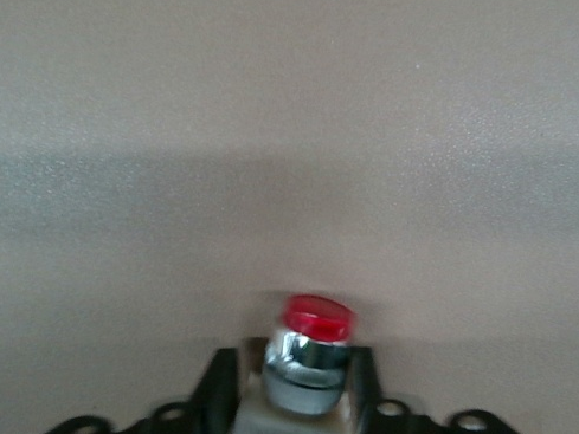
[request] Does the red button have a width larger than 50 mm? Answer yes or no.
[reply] no
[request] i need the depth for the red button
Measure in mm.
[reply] 144 mm
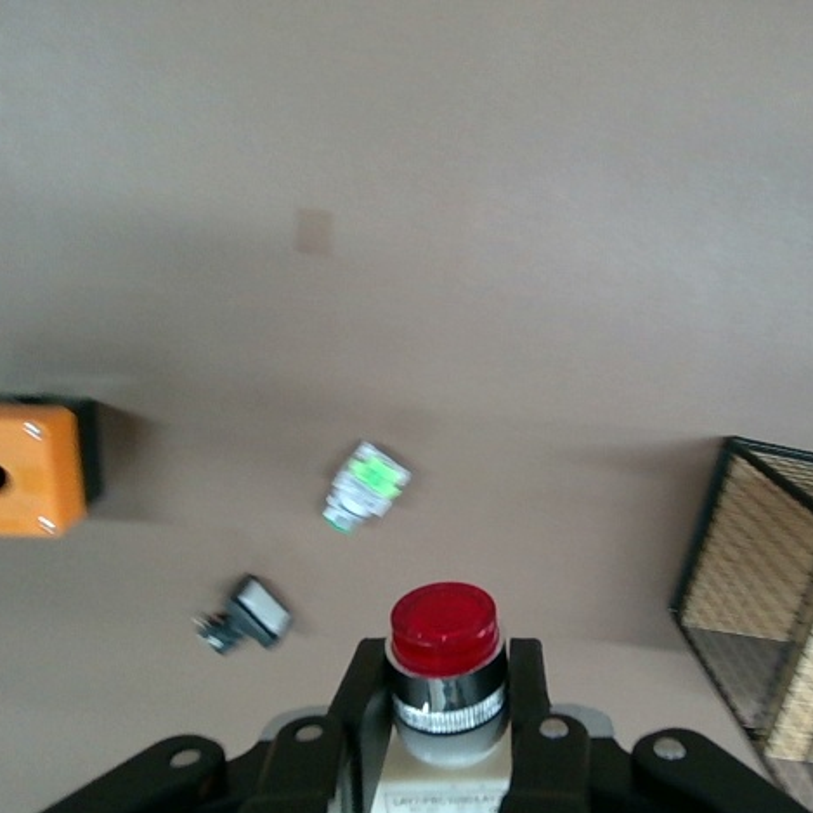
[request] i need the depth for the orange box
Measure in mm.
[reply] 414 mm
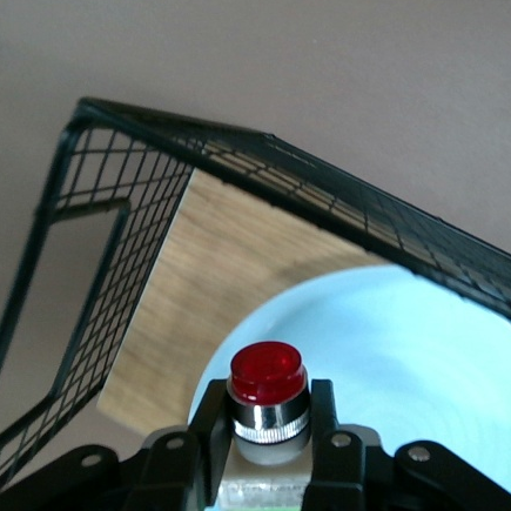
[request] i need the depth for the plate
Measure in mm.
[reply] 210 mm
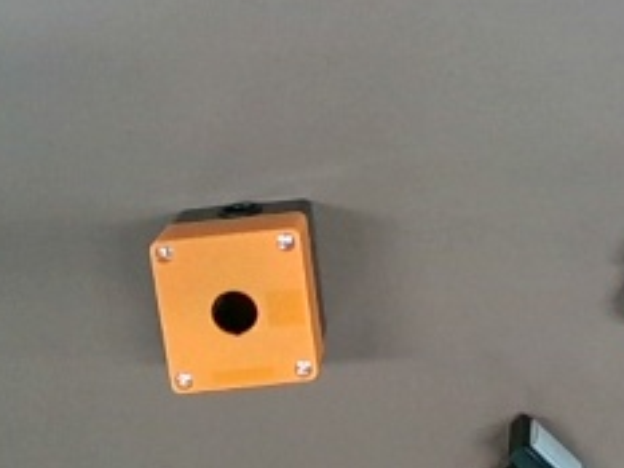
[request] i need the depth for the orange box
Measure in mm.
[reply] 489 mm
